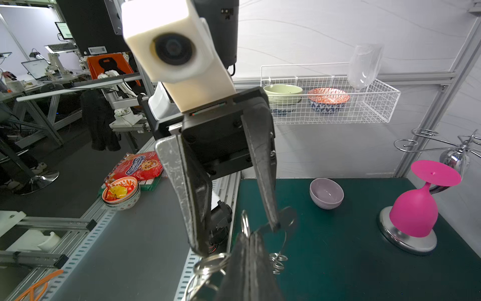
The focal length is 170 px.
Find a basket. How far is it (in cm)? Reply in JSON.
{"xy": [329, 101], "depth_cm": 51.1}
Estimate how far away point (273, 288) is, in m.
0.064
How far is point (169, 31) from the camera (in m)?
0.084
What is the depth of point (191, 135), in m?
0.143
